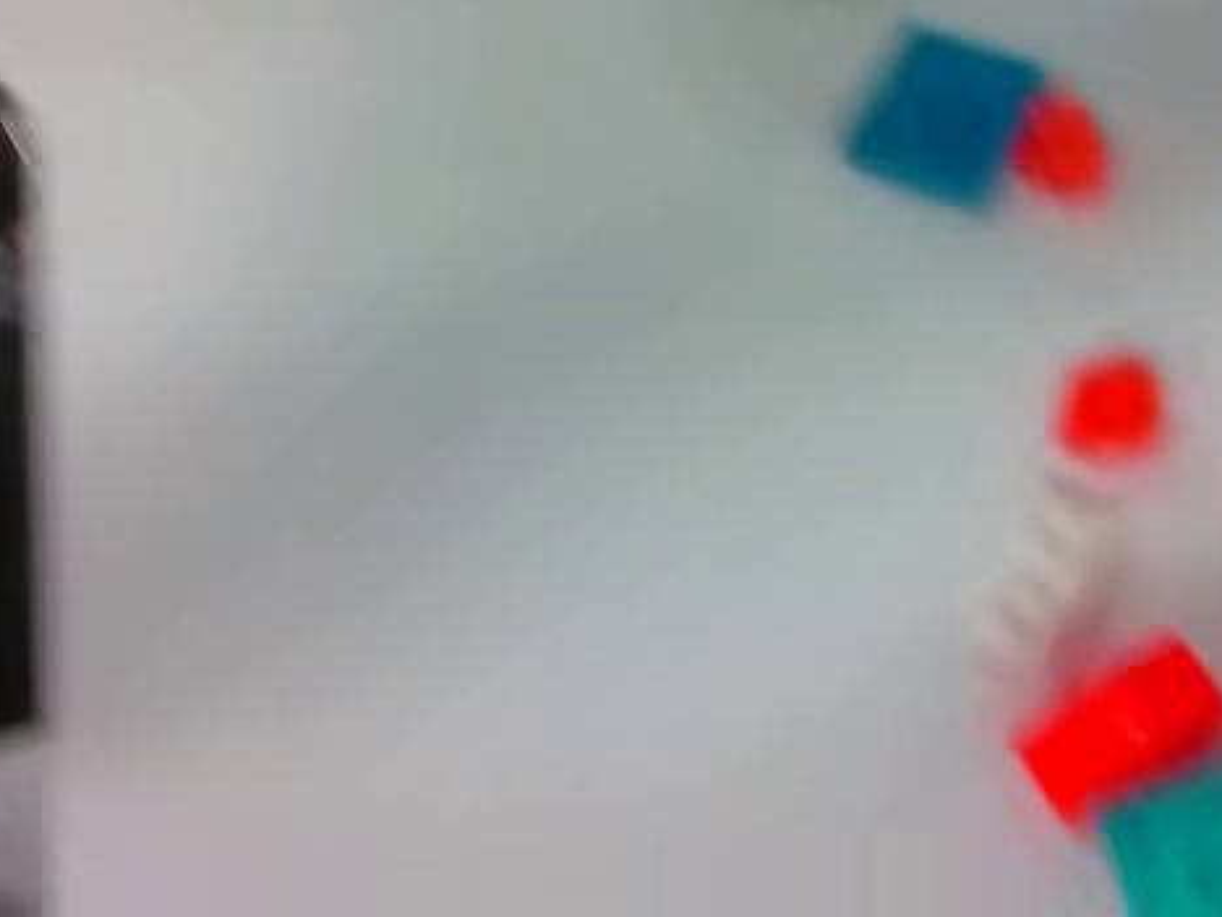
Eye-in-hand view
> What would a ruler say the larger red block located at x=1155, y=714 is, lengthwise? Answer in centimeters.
3.3
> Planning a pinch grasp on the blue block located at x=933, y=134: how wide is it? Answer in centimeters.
2.9
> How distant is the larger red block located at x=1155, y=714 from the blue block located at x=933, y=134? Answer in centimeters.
11.9
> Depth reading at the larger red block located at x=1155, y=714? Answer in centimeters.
25.4
